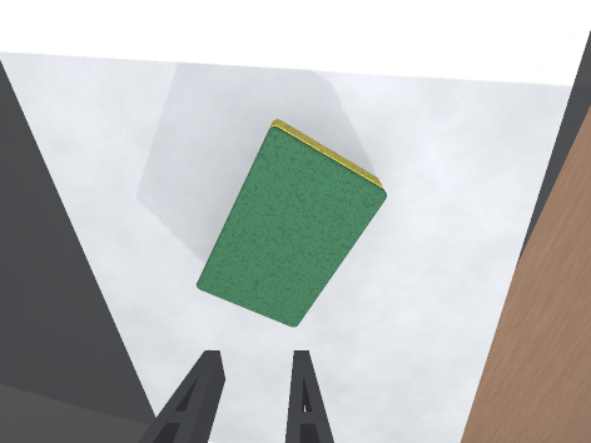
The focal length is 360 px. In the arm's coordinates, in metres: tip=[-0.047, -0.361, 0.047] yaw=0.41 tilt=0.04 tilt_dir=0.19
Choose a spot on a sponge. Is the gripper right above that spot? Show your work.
Sponge: at (289, 227)
Where the gripper would land: (279, 227)
Gap right in the picture ≈ 0.005 m
Gap up in the picture ≈ 0.000 m
Picture right, in the arm's axes = (cos(yaw), sin(yaw)) = (cos(0.41), sin(0.41)) = (0.917, 0.399)
Picture up, in the arm's axes = (-sin(yaw), cos(yaw)) = (-0.399, 0.917)
Move = gap right × picture right + gap up × picture up = 0.005 × (0.917, 0.399) + 0.000 × (-0.399, 0.917) = (0.005, 0.002) m
Goal = tip + move = (-0.047, -0.361) + (0.005, 0.002) = (-0.042, -0.359) m
Length of the move = √(0.005² + 0.002²) = 0.005 m
Lined up (within 0.02 m)? 0.005 < 0.02, so yes
